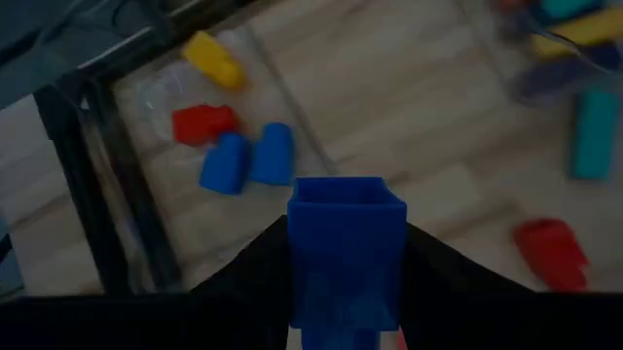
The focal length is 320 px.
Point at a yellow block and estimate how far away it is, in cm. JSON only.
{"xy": [215, 59], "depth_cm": 30.7}
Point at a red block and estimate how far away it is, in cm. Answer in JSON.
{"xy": [202, 123], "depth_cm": 30.4}
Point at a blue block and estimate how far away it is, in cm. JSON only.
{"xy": [347, 242], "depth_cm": 8.3}
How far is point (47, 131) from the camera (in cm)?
35.7
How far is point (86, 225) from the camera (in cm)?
33.8
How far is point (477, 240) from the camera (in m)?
0.287
